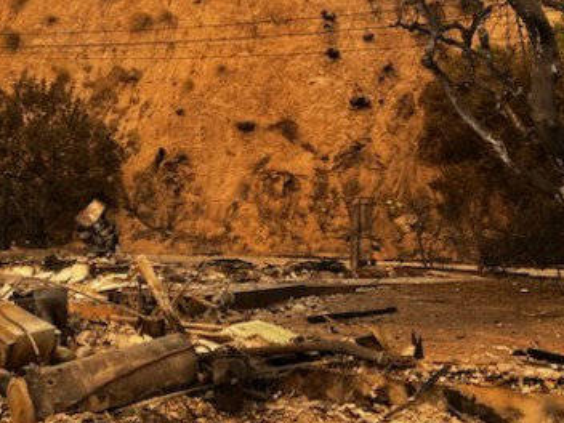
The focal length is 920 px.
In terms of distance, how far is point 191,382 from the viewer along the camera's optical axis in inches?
263

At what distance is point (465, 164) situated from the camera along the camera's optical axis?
85.1 feet

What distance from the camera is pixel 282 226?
27384mm

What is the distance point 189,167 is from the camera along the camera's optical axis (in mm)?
28968

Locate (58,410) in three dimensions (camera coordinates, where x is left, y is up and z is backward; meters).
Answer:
(1.43, -1.28, -5.81)

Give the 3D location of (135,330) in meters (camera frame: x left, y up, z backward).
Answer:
(1.47, -1.19, -9.12)

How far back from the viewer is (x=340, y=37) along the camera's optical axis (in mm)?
31326

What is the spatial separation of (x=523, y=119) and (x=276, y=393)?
691 inches

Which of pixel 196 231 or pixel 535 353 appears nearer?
pixel 535 353

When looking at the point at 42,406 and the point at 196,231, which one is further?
the point at 196,231

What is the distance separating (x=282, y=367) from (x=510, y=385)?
5.79ft

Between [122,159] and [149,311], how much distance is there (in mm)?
19171

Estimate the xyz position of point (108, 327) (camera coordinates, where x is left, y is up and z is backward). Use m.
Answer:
(1.82, -1.21, -9.50)

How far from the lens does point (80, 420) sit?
5.69m

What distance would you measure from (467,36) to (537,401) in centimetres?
864

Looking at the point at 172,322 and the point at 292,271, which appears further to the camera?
the point at 292,271

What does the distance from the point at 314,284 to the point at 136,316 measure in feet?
19.7

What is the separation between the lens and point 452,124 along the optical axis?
2660 cm

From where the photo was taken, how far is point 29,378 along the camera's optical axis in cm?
580

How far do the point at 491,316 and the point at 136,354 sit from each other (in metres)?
6.96

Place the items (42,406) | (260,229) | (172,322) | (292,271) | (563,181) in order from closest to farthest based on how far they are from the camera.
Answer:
1. (42,406)
2. (172,322)
3. (563,181)
4. (292,271)
5. (260,229)

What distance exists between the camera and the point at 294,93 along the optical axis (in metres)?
30.1

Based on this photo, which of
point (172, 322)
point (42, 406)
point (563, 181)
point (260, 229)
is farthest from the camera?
point (260, 229)
